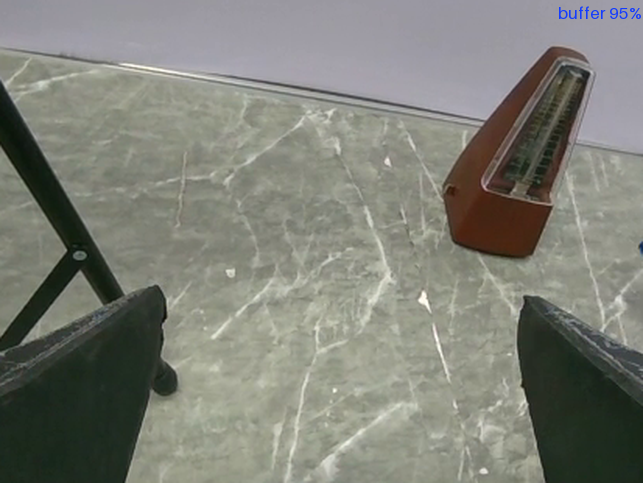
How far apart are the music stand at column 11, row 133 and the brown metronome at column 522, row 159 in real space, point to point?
The distance separating the music stand at column 11, row 133 and the brown metronome at column 522, row 159 is roughly 45.1 cm.
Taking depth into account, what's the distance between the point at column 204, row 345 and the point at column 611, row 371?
The real-world distance between the point at column 204, row 345 and the point at column 611, row 371 is approximately 40.8 cm.
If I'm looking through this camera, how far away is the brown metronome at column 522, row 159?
The brown metronome at column 522, row 159 lies at roughly 57.3 cm from the camera.
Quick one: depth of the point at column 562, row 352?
The distance between the lens and the point at column 562, row 352 is 11.0 cm.
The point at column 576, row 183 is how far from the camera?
The camera depth at the point at column 576, row 183 is 76.5 cm.
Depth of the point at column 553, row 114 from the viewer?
The point at column 553, row 114 lies at roughly 54.3 cm from the camera.
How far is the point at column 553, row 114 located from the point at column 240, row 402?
Measured in 3D, the distance from the point at column 553, row 114 to the point at column 240, row 402 is 37.0 cm.
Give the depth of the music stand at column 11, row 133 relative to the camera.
The music stand at column 11, row 133 sits 25.7 cm from the camera.
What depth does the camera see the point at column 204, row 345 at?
The point at column 204, row 345 is at a depth of 47.2 cm.
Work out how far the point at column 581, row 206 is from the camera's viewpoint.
In this image, the depth of the point at column 581, row 206 is roughly 73.1 cm.
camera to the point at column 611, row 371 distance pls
The camera sees the point at column 611, row 371 at a depth of 9.1 cm.
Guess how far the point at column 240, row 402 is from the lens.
From the viewpoint of this photo, the point at column 240, row 402 is 44.7 cm away.
